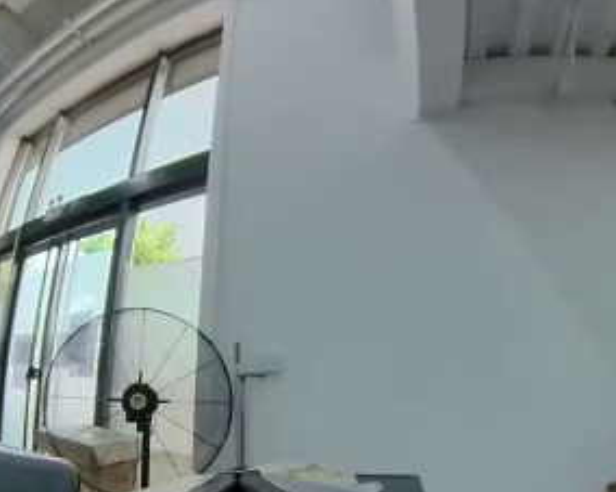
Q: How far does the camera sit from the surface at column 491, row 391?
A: approximately 107.7 cm
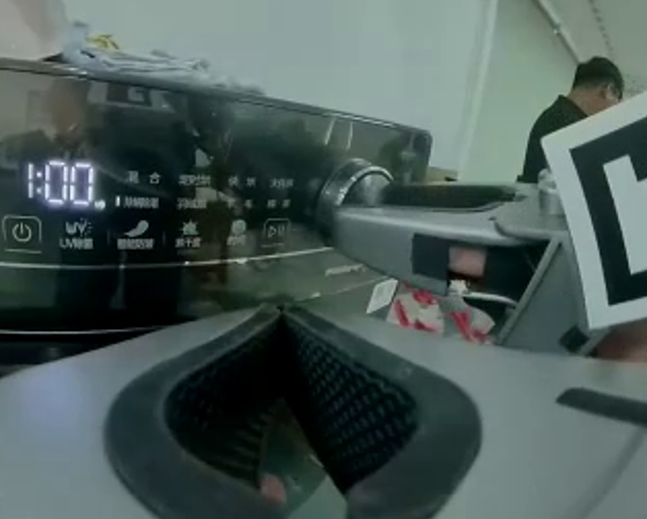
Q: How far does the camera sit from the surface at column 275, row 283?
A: approximately 20.5 cm
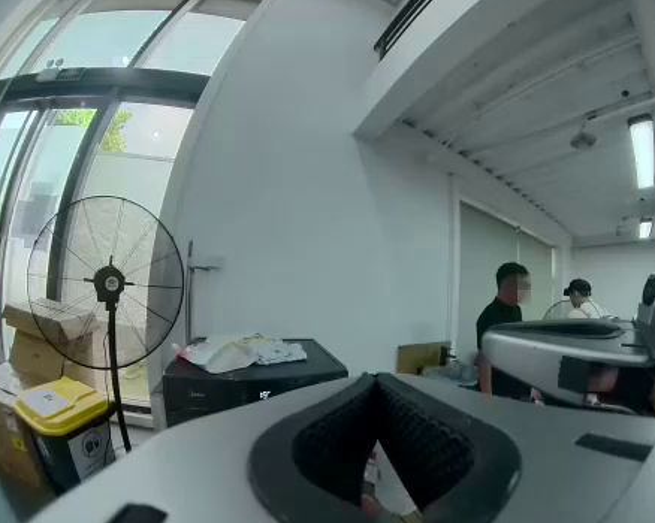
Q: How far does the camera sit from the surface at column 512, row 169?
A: approximately 201.5 cm
